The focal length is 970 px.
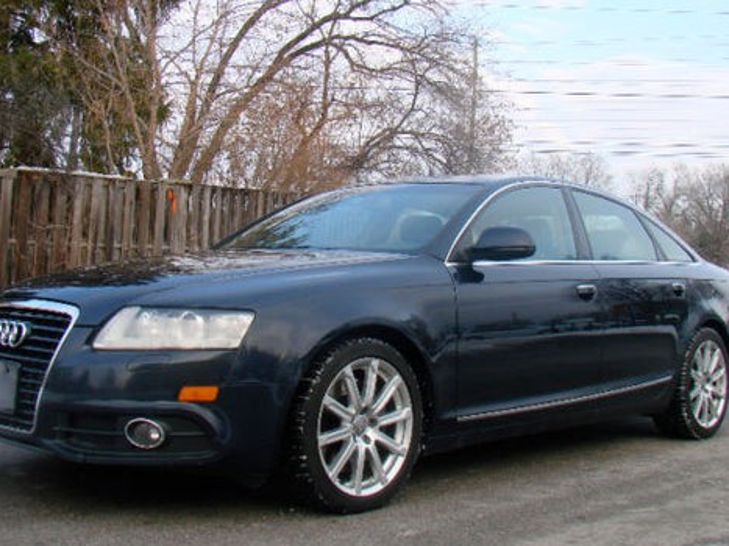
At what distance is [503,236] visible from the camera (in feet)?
15.7

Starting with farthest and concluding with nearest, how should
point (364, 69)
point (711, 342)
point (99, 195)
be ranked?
point (364, 69), point (99, 195), point (711, 342)

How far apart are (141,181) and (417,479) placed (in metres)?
8.48

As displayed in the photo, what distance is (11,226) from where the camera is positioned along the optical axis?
36.5ft

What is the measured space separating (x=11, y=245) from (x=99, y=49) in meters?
6.98

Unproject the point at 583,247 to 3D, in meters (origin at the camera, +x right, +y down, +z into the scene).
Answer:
(1.26, -0.15, 5.64)

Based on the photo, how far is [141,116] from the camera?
1777cm

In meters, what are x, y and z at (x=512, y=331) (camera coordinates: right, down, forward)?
(0.74, 0.29, 4.86)

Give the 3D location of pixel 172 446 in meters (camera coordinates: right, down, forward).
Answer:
(-0.75, 0.68, 3.83)

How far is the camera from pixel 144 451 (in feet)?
12.5

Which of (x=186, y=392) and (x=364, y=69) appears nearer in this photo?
(x=186, y=392)

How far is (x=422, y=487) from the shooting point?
483 centimetres

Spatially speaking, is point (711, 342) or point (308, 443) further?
point (711, 342)

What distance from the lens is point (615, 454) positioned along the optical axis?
5.81m

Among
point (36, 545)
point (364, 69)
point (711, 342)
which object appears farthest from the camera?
point (364, 69)

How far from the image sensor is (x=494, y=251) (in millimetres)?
4803

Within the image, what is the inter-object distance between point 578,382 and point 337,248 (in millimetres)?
1504

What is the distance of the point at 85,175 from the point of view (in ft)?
38.5

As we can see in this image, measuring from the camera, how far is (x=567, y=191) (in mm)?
5816

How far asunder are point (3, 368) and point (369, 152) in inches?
697

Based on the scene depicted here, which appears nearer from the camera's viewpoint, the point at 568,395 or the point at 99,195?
the point at 568,395

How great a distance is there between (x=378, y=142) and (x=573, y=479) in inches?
666

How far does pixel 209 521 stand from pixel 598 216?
122 inches
